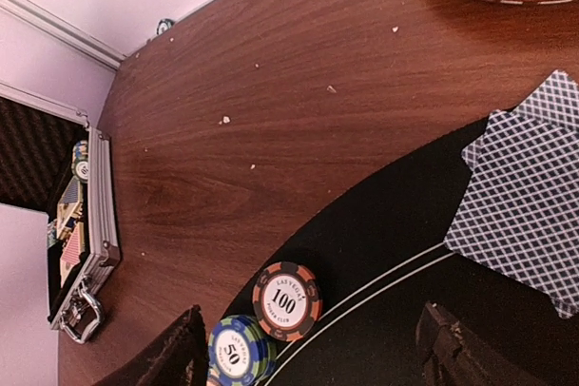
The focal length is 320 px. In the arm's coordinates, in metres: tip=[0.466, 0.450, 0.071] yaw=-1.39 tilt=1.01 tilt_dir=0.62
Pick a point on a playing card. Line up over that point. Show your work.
Playing card: pixel (530, 220)
Spot straight below the gripper: (376, 318)
Error right in the picture ≈ 0.071 m
Error up in the picture ≈ 0.030 m
Picture right, in the arm's axes = (cos(yaw), sin(yaw)) = (cos(-1.39), sin(-1.39)) = (0.180, -0.984)
Picture up, in the arm's axes = (-sin(yaw), cos(yaw)) = (0.984, 0.180)
Move = error right * picture right + error up * picture up = 0.071 * (0.180, -0.984) + 0.030 * (0.984, 0.180) = (0.042, -0.064) m
New position = tip + move = (0.466, 0.450) + (0.042, -0.064) = (0.508, 0.386) m
Distance to move = sqrt(0.042^2 + (-0.064)^2) = 0.077 m
Lined up before moving (within 0.02 m)? 0.077 >= 0.02, so no
